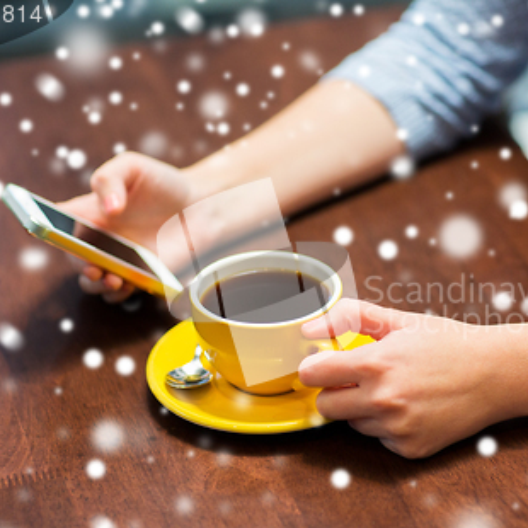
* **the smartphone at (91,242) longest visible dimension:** 13.2 cm
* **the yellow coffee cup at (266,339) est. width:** 9.0 cm
